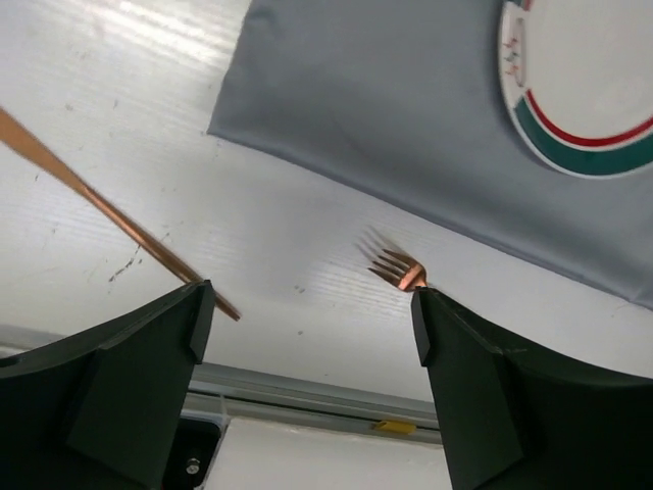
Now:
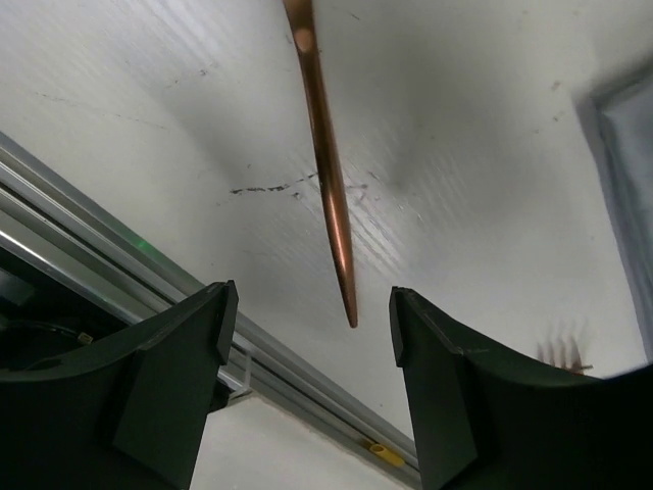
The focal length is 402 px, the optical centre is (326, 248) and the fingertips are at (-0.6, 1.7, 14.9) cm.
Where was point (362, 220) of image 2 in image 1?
[185, 252]
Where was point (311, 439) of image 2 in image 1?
[303, 434]
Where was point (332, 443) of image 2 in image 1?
[324, 432]
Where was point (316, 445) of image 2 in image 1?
[311, 438]
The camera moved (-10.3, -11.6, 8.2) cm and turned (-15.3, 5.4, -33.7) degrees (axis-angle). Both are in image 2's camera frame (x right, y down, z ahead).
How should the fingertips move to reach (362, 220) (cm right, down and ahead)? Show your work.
Match in image 1: (185, 252)
Lens distortion: small
With the camera's turn undone = (185, 252) rotated by (15.3, -5.4, 33.7) degrees = (189, 46)
Disparity in y = 46 - 220 = -174 px
Pixels from centre = 46 - 248 = -202 px
Depth = (focal length * move down - pixels from centre * move ahead) / disparity = (402 * (-11.6) - (-202) * 8.2) / (-174) = (-4663.2 - (-1656.4)) / (-174) = -3006.8 / (-174) = 17.3 cm
Right of the camera = (x - centre x) * depth / focal length = (362 - 326) * 17.3 / 402 = 1.5 cm
Down from the camera = (y - centre y) * depth / focal length = (220 - 248) * 17.3 / 402 = -1.2 cm
From the fingertips = (right, down, depth) - fingertips = (1.5, -1.2, 17.3) - (-0.6, 1.7, 14.9) = (2.1, -2.9, 2.4) cm
Is that point where the fingertips would close? no
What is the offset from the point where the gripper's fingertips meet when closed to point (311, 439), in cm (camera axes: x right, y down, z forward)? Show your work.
Match in image 1: (303, 434)
Lens distortion: small
With the camera's turn undone = (303, 434) rotated by (15.3, -5.4, 33.7) degrees = (205, 272)
Disparity in y = 272 - 439 = -167 px
Pixels from centre = 272 - 248 = 24 px
Depth = (focal length * move down - pixels from centre * move ahead) / disparity = (402 * (-11.6) - 24 * 8.2) / (-167) = (-4663.2 - 196.8) / (-167) = -4860 / (-167) = 29.1 cm
Right of the camera = (x - centre x) * depth / focal length = (311 - 326) * 29.1 / 402 = -1.1 cm
Down from the camera = (y - centre y) * depth / focal length = (439 - 248) * 29.1 / 402 = 13.8 cm
From the fingertips = (right, down, depth) - fingertips = (-1.1, 13.8, 29.1) - (-0.6, 1.7, 14.9) = (-0.5, 12.1, 14.2) cm
Is that point where the fingertips would close? no
